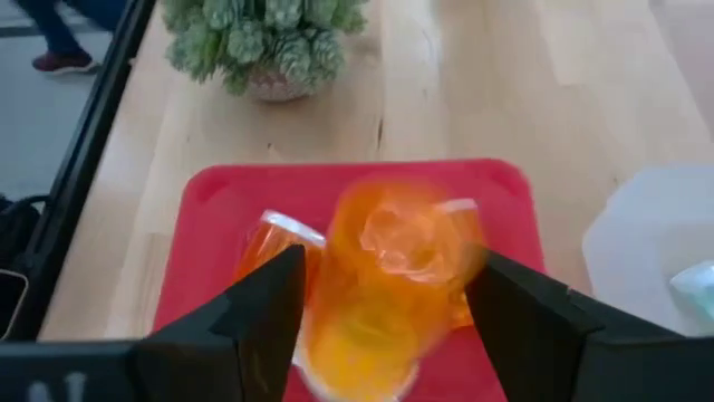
The point at (241, 159) to the point at (46, 277), how far? Use inches.
about 6.1 inches

The point at (431, 287) to the point at (523, 98), how far? Use inches.
about 9.4 inches

The point at (157, 132) to the point at (189, 115), how far? Use inches.
about 1.1 inches

Does the gap between the lens and the point at (157, 132) exceed 6 inches? (Y/N)
Y

